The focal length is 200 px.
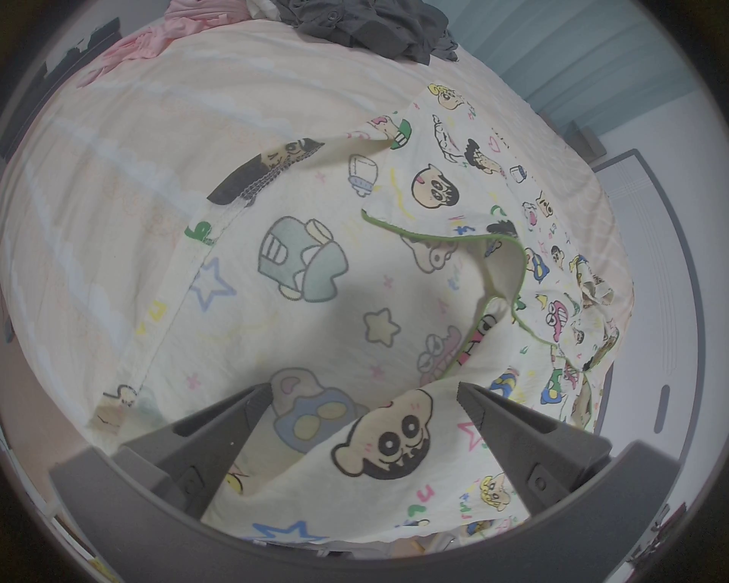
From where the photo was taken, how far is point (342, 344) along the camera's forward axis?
95 mm

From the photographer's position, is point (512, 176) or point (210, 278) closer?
point (210, 278)

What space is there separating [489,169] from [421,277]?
16.7cm

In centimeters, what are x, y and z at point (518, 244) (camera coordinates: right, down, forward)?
(9.2, -2.8, 9.7)

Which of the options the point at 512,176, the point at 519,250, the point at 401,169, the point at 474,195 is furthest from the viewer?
the point at 512,176

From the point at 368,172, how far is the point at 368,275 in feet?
0.230

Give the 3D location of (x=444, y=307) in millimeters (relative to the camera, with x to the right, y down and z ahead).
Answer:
(52, 10, 122)

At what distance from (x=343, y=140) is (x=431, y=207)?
0.076 meters

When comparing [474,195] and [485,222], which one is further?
[474,195]

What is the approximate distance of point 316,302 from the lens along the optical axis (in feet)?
0.309

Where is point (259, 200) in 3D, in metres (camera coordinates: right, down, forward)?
(-0.054, -0.047, 0.090)

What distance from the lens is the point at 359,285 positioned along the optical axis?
0.104 m

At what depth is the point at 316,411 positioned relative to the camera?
8.5 centimetres

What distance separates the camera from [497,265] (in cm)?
13.0

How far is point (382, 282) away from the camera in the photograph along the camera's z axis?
10.9 centimetres

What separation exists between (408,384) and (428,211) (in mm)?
112

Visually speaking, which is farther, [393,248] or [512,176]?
[512,176]

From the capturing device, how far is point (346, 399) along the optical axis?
0.091m

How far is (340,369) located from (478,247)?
13.2 cm

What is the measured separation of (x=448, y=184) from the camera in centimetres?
13.9

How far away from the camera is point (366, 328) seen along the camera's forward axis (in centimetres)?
10.1

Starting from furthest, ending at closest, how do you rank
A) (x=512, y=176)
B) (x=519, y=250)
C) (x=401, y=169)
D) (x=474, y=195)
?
1. (x=512, y=176)
2. (x=474, y=195)
3. (x=401, y=169)
4. (x=519, y=250)

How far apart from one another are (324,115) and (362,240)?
0.346 ft
